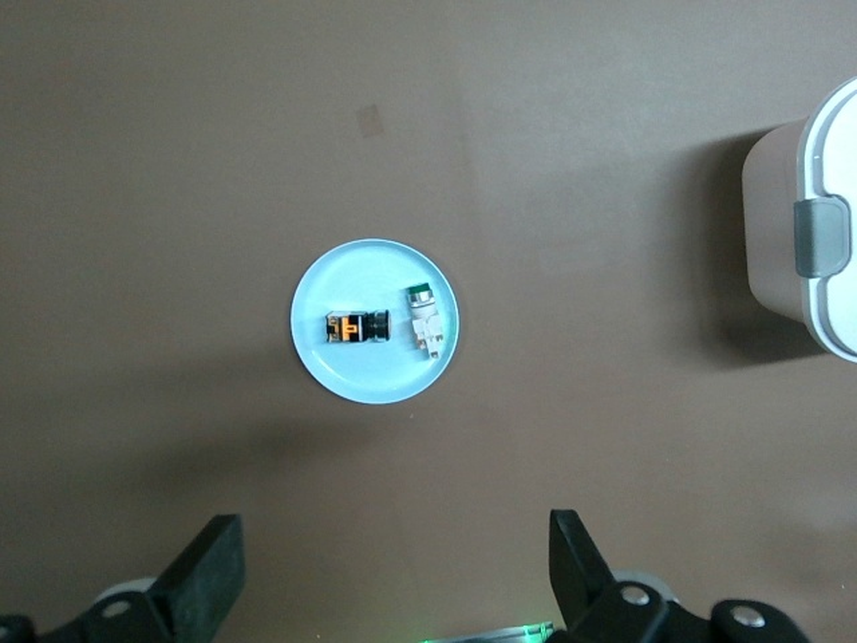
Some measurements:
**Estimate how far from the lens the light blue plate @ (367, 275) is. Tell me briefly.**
In camera coordinates, the light blue plate @ (367, 275) has a depth of 57.5 cm.

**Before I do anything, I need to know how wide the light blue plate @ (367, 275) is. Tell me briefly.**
The width across the light blue plate @ (367, 275) works out to 18.6 cm.

